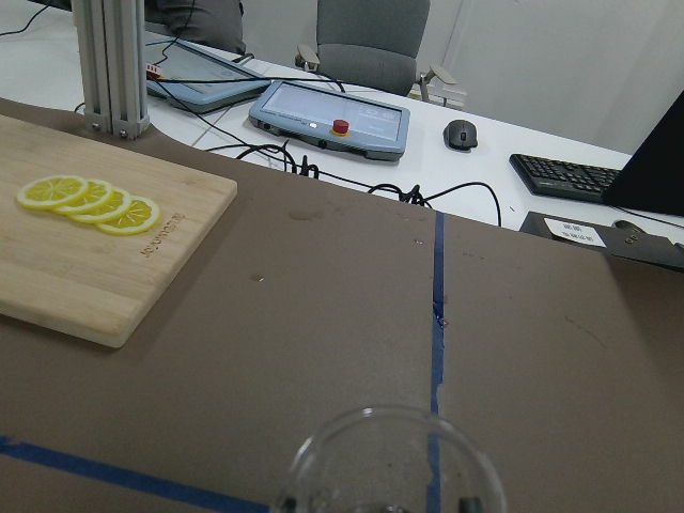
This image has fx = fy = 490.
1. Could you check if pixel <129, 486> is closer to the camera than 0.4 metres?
Yep.
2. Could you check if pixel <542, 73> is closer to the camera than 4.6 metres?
Yep.
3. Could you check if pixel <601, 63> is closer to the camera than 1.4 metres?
Nope.
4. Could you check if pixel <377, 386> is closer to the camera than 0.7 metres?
Yep.
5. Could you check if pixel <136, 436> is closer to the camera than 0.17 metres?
Nope.
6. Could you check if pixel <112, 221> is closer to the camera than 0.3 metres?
Nope.
